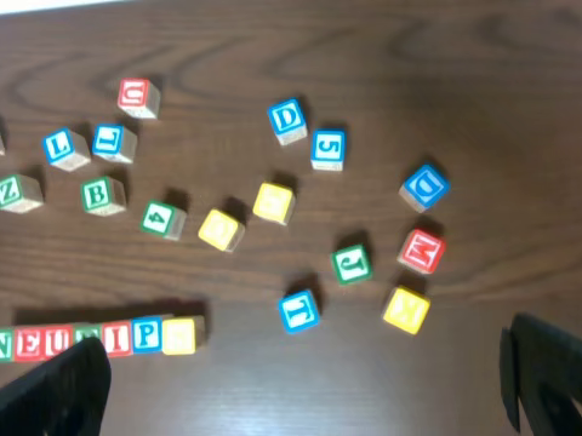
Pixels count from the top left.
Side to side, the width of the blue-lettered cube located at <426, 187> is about 1.5 in.
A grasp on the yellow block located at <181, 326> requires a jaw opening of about 1.2 in.
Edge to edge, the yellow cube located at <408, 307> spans 1.2 in.
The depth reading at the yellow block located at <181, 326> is 14.2 in.
